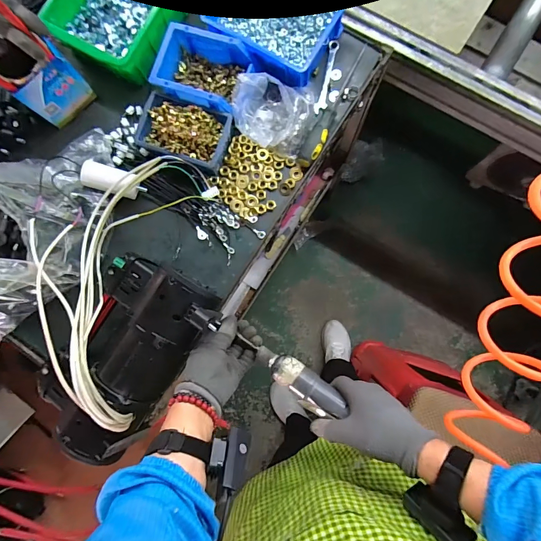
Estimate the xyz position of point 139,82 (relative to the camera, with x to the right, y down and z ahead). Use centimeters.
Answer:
(-23.0, -32.9, 58.4)

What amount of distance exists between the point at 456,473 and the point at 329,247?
1010mm

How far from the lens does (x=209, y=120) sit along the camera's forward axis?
21.07 inches

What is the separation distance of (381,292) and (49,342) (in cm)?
107.6

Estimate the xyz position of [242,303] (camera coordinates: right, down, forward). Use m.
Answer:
(-0.081, 0.094, 0.953)

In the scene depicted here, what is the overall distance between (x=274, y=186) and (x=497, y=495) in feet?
1.573

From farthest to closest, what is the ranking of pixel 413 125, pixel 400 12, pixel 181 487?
pixel 413 125
pixel 400 12
pixel 181 487

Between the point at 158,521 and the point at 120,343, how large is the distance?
241mm

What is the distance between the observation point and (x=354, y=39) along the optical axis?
0.577 meters

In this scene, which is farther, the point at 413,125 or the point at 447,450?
the point at 413,125

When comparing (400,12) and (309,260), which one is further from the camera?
(309,260)

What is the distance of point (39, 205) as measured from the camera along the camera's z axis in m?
0.474

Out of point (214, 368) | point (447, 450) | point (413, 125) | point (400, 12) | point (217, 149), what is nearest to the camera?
point (447, 450)

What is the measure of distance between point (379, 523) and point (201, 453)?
0.208m

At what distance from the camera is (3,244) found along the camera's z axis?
1.711 feet

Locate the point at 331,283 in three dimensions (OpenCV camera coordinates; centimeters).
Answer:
(23.1, 5.0, 126.5)

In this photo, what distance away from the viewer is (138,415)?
18.30 inches

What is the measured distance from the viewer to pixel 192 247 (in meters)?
0.577

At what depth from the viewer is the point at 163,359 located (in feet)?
1.494

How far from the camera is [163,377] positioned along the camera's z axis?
475 mm

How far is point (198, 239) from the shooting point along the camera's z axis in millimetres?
576

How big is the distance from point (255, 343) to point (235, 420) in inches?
33.98

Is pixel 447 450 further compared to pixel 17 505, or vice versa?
pixel 17 505
